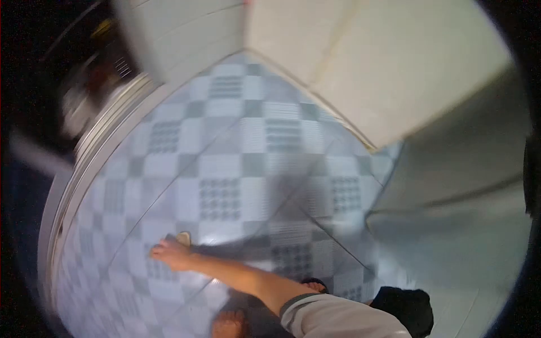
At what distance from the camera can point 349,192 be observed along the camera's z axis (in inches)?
23.54

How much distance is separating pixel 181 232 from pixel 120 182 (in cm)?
31.1

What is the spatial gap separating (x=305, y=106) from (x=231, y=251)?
0.576 m

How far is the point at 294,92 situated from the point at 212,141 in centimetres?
37.3

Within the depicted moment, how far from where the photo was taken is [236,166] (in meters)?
0.548

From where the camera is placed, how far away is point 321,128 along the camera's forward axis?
2.029 ft

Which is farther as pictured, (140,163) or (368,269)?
(368,269)

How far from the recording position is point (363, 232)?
56.4 centimetres

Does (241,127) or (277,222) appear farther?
(241,127)

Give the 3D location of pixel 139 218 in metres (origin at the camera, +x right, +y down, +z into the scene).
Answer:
(-0.453, 0.151, 0.442)

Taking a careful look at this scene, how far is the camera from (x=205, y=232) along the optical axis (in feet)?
1.550

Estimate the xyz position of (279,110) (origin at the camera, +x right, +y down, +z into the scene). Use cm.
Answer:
(2.3, -23.5, 61.7)

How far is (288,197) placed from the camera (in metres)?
0.553

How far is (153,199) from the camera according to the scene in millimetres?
470

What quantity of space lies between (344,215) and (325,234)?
99 millimetres

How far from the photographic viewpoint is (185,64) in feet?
1.767

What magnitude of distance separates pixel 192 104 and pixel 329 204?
2.054ft

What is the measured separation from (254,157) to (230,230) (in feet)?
0.801

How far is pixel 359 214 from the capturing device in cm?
58.9

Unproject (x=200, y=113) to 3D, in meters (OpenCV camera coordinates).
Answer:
(-0.268, -0.224, 0.574)

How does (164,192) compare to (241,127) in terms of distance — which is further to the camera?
(241,127)
